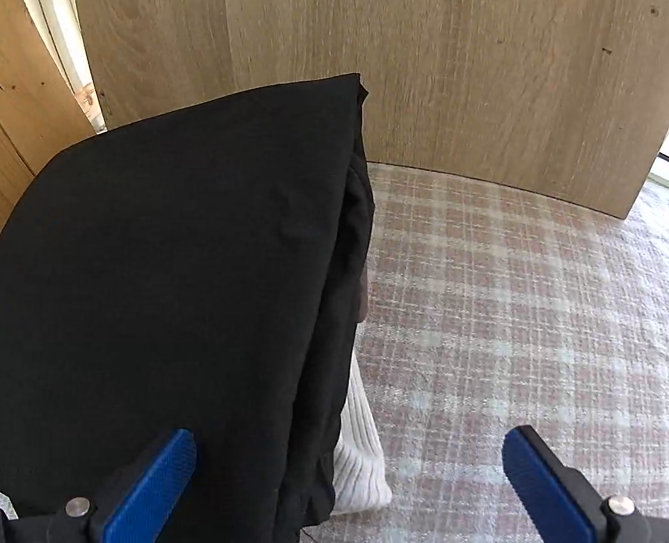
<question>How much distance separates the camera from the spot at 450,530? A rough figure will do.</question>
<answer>~6 inches</answer>
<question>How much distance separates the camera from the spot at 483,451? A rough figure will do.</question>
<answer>~7 inches</answer>
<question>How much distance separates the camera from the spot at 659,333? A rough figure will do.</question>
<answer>~8 inches</answer>
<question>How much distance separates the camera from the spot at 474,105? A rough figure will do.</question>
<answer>~11 inches</answer>
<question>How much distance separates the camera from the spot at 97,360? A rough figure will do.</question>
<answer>~5 inches</answer>
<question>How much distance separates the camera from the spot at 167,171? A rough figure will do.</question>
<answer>~7 inches</answer>
